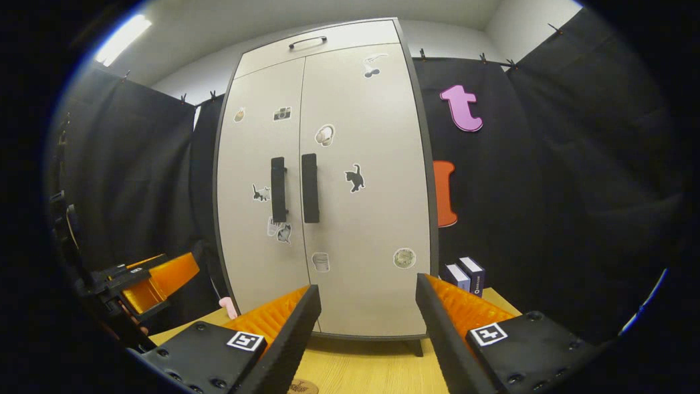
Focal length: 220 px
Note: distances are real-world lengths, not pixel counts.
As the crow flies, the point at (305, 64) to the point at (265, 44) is 250 millimeters.
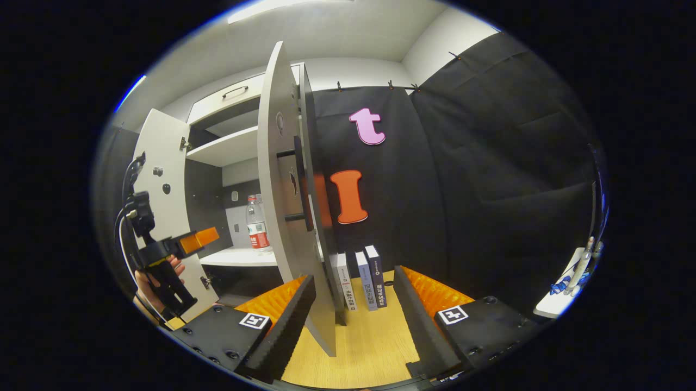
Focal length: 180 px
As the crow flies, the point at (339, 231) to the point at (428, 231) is 474 millimeters.
